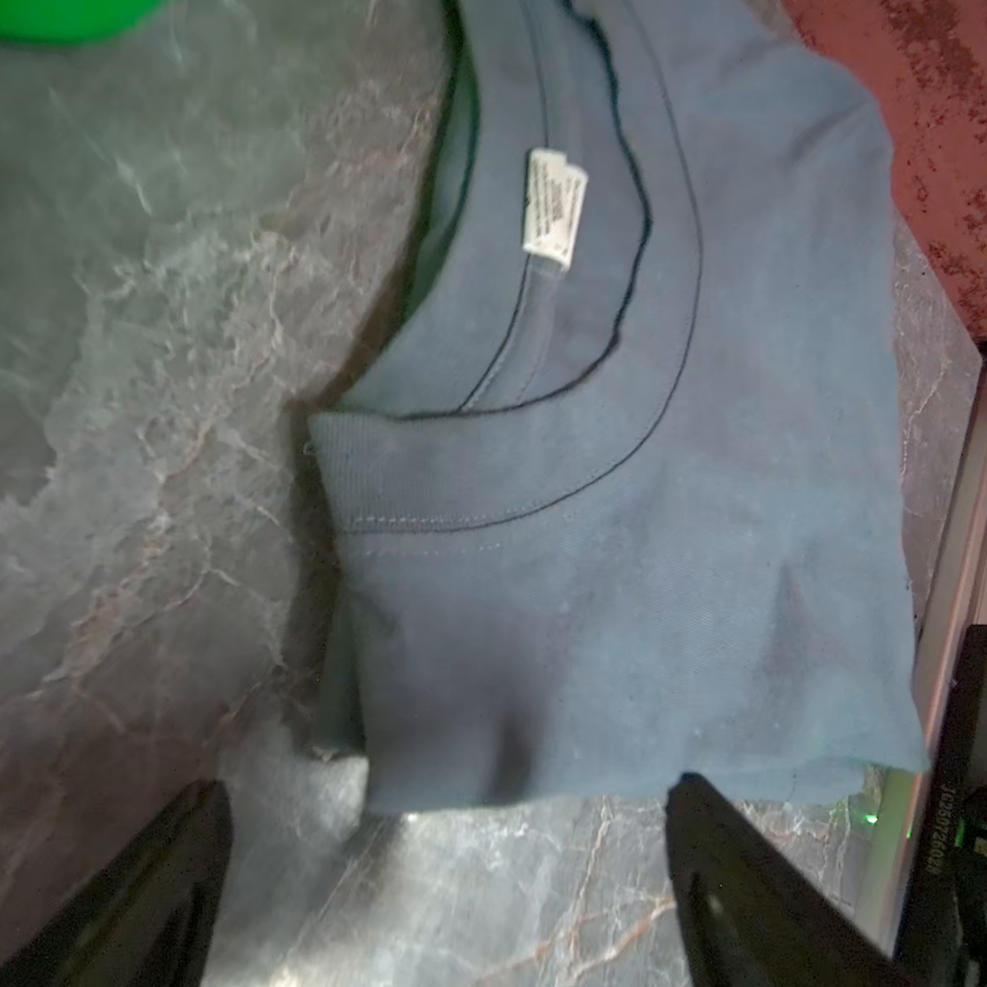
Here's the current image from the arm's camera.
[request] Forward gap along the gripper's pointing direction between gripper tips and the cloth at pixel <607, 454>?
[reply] Close to 2.6in.
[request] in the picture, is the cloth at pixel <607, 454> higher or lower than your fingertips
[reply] In the picture, the cloth at pixel <607, 454> appears higher than the fingertips.
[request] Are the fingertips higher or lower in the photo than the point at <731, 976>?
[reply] In the photo, the fingertips appear higher than the point at <731, 976>.
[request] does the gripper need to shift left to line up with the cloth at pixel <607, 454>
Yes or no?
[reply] no
